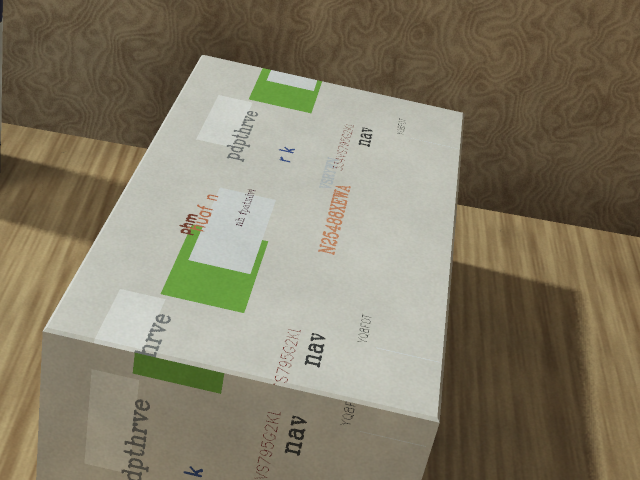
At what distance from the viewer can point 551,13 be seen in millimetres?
502

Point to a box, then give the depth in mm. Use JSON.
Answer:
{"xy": [262, 292], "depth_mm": 299}

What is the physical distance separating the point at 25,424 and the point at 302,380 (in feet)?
0.343

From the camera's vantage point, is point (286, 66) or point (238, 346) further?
point (286, 66)

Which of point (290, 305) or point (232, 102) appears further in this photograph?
point (232, 102)

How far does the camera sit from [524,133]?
0.536m

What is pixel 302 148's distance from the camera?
36.7cm

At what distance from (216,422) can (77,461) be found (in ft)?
0.140

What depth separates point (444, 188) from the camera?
0.361 m

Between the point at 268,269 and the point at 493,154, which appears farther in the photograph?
the point at 493,154

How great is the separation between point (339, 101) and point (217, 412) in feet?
0.507

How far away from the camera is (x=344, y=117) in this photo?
390 mm

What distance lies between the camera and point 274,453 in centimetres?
28.4

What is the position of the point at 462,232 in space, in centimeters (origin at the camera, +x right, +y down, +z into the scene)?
(5.9, -0.3, 46.3)

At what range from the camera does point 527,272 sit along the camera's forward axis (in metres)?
0.447

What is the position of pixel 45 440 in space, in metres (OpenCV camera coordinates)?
(-0.072, 0.052, 0.293)

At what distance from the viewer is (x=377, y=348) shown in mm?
288

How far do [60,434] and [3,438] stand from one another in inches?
1.75
